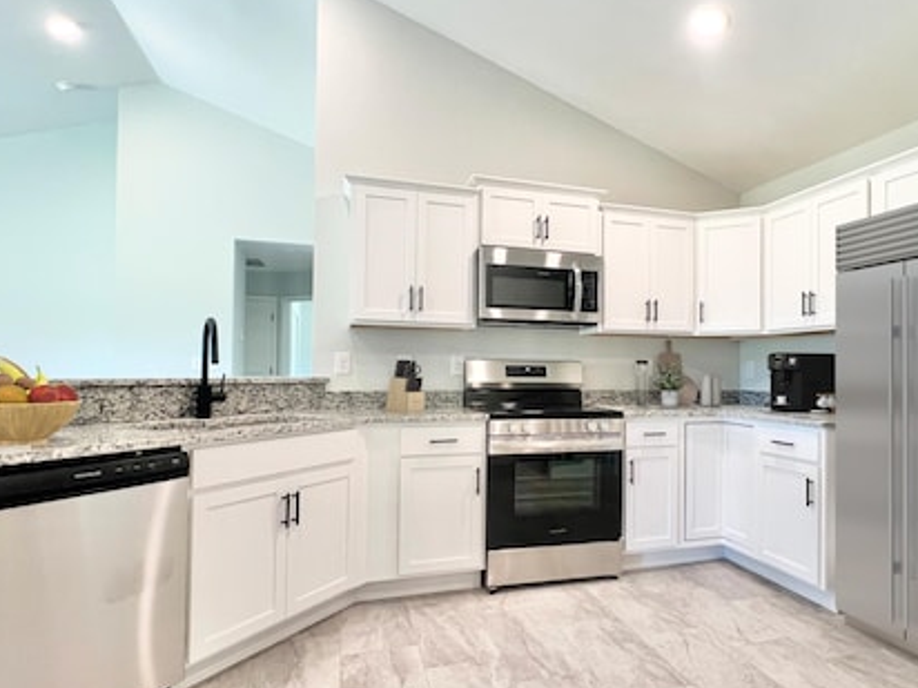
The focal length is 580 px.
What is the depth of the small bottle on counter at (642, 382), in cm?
405.1
